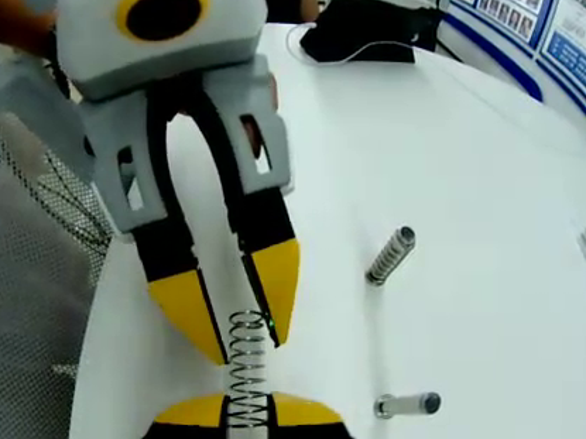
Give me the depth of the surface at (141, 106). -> 4.1 inches
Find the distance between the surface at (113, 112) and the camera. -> 4.0 inches
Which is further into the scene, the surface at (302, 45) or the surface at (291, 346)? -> the surface at (302, 45)
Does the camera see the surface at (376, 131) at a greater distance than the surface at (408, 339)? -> yes
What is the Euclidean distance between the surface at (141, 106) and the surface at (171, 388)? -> 6.3 inches
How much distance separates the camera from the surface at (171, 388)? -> 6.0 inches
